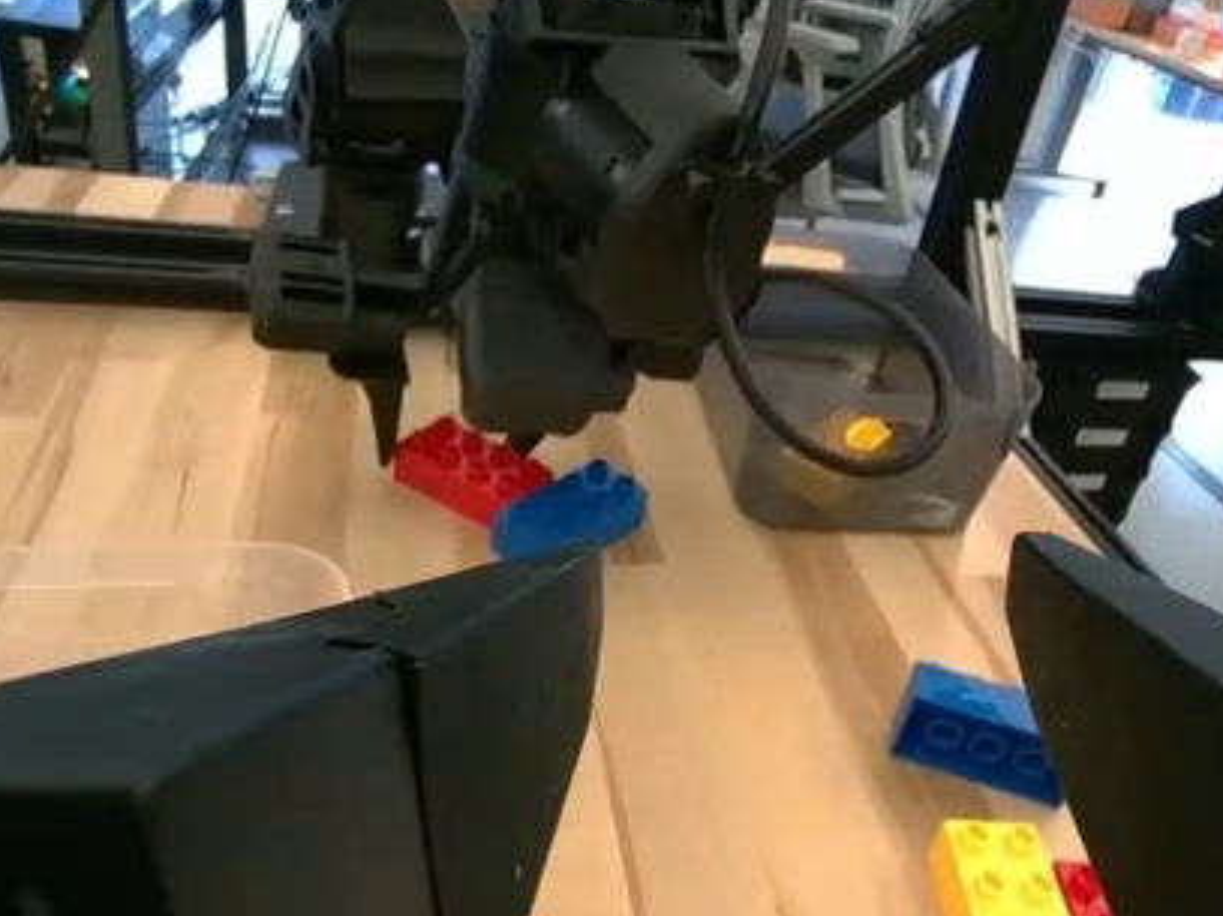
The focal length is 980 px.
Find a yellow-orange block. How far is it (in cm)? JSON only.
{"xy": [993, 878], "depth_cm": 29.6}
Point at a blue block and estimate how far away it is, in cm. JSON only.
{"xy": [966, 722], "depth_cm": 34.7}
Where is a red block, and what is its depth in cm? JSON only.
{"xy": [458, 467], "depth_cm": 43.1}
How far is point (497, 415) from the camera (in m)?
0.337
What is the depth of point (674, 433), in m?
0.516
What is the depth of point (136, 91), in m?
1.706
